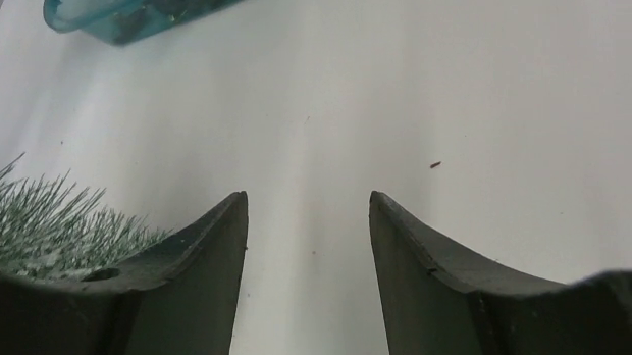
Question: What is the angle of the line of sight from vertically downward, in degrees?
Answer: ~28 degrees

